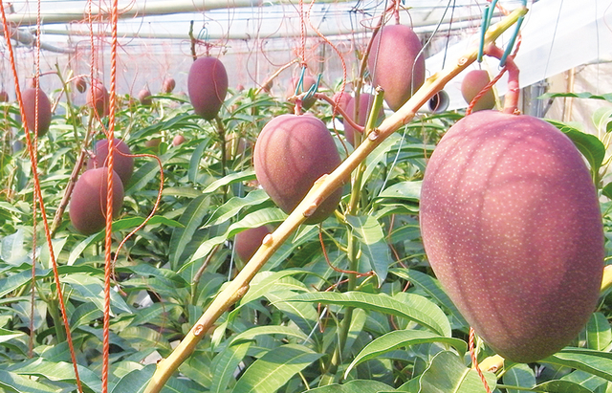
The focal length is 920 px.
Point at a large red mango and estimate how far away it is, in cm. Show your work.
Pixel: (513, 231)
Edges: (483, 111), (544, 356)
Apparent span = sqrt((544 - 483)^2 + (356 - 111)^2) = 252 px
Real span: about 13.8 cm
Distance = focal length * real span / apparent span = 920 * 13.8 / 252 = 50.4 cm
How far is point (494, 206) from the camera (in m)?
0.494
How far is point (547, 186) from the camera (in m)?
0.491
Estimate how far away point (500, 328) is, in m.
0.515
